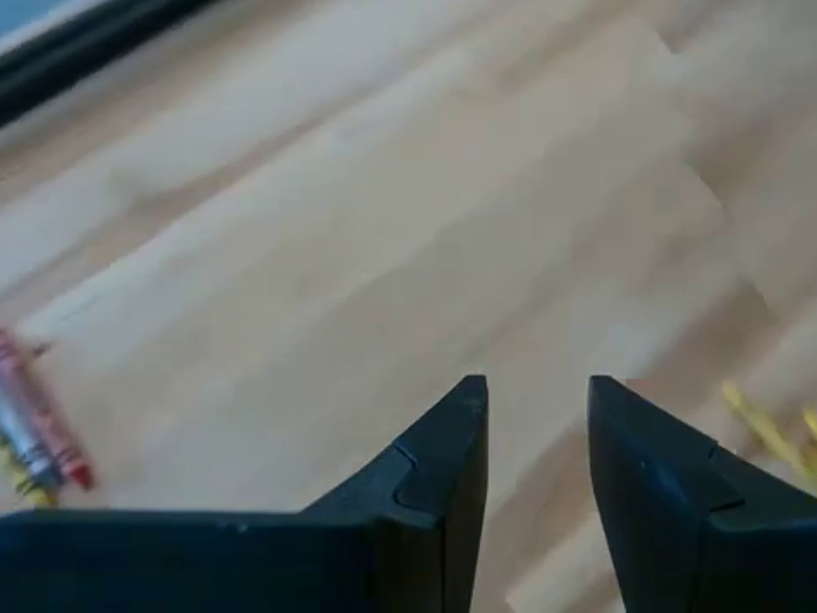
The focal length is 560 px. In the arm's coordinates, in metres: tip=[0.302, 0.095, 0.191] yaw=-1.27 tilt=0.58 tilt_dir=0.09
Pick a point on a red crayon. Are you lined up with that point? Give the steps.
Red crayon: at (40, 407)
Going straight down, the gripper lands at: (463, 421)
Error right in the picture ≈ -0.210 m
Error up in the picture ≈ 0.007 m
Picture right, in the arm's axes = (cos(yaw), sin(yaw)) = (cos(-1.27), sin(-1.27)) = (0.296, -0.955)
Picture up, in the arm's axes = (-sin(yaw), cos(yaw)) = (0.955, 0.296)
Move = error right × picture right + error up × picture up = -0.210 × (0.296, -0.955) + 0.007 × (0.955, 0.296) = (-0.055, 0.203) m
Goal = tip + move = (0.302, 0.095) + (-0.055, 0.203) = (0.247, 0.298) m
Length of the move = √((-0.055)² + 0.203²) = 0.210 m
Lined up (within 0.02 m)? 0.210 ≥ 0.02, so no
